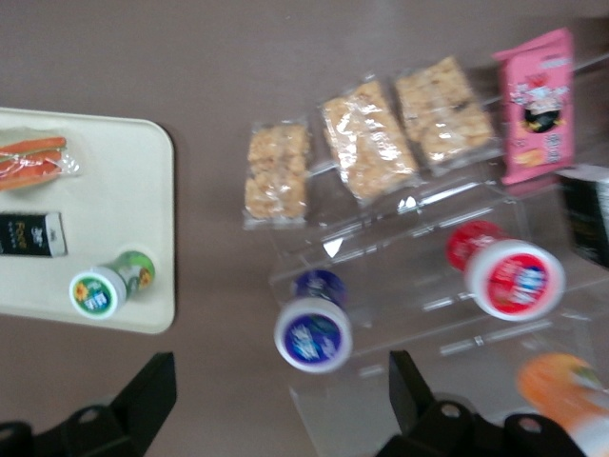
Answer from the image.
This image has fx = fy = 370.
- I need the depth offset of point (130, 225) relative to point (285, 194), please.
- 8.5 centimetres farther.
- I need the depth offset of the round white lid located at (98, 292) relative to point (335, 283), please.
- 6.3 centimetres farther.
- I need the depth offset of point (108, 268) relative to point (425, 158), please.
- 5.8 centimetres farther.
